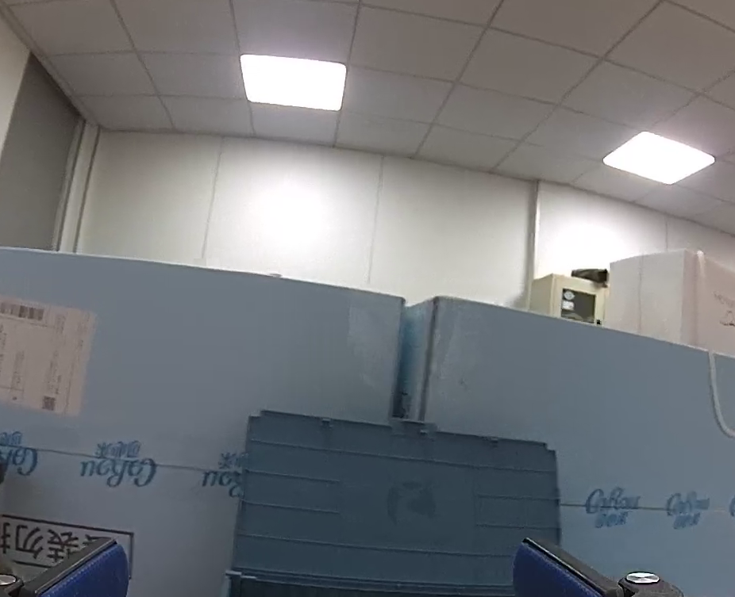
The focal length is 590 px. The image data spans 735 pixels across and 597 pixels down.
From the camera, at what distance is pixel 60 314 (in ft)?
1.206

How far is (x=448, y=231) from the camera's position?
4.235 metres

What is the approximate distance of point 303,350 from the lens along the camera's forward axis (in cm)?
40.5

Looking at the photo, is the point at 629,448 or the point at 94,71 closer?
the point at 629,448

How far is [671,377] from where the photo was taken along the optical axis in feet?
1.461

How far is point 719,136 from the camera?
3.030 m

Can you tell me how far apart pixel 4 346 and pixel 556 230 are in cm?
428.8

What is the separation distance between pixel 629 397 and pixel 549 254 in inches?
156.58

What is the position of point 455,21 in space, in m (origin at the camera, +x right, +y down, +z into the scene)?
(0.425, -1.320, 2.572)

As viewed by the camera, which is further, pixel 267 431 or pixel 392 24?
pixel 392 24

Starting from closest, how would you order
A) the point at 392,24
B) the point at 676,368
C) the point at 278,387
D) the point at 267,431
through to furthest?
the point at 267,431, the point at 278,387, the point at 676,368, the point at 392,24

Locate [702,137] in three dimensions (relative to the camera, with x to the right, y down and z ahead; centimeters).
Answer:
(201.7, -105.1, 310.5)

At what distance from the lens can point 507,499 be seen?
1.157ft

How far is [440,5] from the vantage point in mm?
2457

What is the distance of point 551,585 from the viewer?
110mm

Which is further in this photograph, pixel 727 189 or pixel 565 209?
pixel 565 209

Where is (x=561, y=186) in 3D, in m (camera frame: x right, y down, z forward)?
(1.481, -0.891, 4.343)

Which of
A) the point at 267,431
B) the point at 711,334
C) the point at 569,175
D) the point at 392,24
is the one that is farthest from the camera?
the point at 569,175

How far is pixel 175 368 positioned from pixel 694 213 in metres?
4.816

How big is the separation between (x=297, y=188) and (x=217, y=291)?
153.28 inches

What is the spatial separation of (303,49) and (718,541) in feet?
9.994

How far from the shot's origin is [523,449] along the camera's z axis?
0.373m

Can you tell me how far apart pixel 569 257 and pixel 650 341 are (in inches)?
157.83
